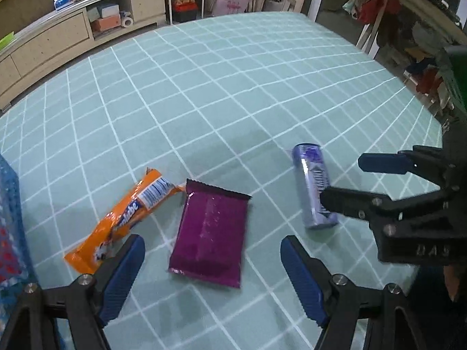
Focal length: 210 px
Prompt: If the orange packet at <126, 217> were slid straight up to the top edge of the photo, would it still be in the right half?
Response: No

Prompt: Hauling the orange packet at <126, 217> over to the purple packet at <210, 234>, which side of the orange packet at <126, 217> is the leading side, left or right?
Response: Right

